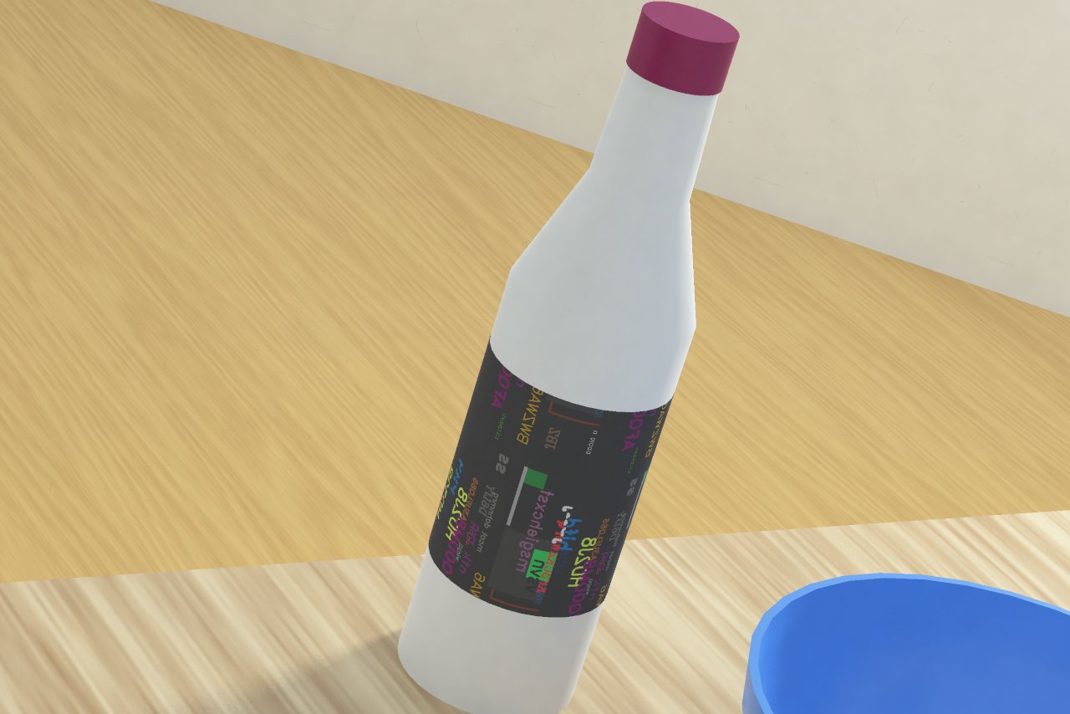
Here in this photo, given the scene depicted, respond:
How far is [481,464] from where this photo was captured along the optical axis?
87.7 cm

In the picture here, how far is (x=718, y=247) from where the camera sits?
3856 millimetres

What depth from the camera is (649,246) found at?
33.28 inches

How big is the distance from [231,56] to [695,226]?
0.699 m

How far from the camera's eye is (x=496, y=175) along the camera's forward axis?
3.870 meters

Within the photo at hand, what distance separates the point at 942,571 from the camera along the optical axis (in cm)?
108.5

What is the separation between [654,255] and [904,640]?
0.546 feet

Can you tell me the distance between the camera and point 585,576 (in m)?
0.888

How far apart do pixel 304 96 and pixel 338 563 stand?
9.879ft

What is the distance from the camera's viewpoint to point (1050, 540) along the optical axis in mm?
1136

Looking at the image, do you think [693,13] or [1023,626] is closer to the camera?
[693,13]

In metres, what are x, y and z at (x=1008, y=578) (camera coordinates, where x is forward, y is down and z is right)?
(1.095, 0.086, 0.183)

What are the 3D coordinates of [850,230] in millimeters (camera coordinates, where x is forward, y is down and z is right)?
(4009, -179, 447)

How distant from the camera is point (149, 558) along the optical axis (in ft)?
8.950

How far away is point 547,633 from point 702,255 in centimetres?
294.0

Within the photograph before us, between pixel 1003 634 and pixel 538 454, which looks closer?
pixel 538 454

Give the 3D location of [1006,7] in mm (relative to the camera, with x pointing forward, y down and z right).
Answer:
(3846, -476, 640)

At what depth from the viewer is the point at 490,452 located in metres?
0.873

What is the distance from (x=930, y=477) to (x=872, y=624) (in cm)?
249.7

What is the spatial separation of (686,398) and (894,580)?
248.2 centimetres

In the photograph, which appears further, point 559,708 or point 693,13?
point 559,708
